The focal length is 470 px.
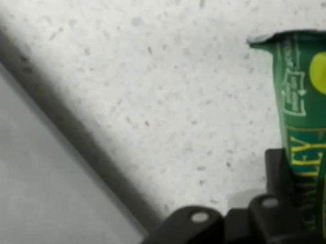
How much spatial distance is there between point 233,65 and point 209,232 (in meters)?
0.074

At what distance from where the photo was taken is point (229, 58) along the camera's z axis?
170mm

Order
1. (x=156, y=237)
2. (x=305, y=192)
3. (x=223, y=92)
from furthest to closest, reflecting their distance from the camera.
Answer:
(x=223, y=92)
(x=305, y=192)
(x=156, y=237)

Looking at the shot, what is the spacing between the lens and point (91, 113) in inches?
7.49

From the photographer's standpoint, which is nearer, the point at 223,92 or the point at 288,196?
the point at 288,196

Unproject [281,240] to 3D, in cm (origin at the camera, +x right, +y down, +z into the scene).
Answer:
(2.5, 2.6, 10.0)

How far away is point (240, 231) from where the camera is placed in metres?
0.122

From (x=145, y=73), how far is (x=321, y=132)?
0.070 metres

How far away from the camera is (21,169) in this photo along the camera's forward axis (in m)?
0.204

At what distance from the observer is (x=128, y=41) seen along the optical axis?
175 millimetres

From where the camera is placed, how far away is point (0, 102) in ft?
0.582

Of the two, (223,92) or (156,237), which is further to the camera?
(223,92)

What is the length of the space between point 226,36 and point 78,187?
7.8cm

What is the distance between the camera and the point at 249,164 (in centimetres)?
18.5

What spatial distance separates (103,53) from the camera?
7.06 inches

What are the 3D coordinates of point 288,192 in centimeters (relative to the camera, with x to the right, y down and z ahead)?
(3.6, 2.1, 13.4)

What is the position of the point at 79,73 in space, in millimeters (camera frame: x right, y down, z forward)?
(-30, -18, 184)

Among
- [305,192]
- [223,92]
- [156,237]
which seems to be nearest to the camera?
[156,237]

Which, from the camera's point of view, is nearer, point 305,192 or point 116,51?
point 305,192

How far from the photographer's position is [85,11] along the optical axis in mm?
174

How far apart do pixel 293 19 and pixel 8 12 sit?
10.0 cm

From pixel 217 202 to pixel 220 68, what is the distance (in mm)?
58

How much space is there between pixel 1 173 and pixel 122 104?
59 millimetres
